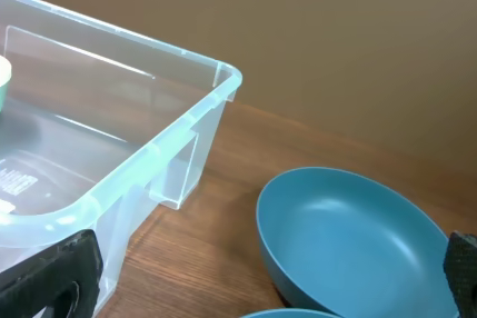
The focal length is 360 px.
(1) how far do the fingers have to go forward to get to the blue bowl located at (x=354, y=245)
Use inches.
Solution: 8.5 in
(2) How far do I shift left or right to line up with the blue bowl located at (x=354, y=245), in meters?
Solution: 0.073 m to the right
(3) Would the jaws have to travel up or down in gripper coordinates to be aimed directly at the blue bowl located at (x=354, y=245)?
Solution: down
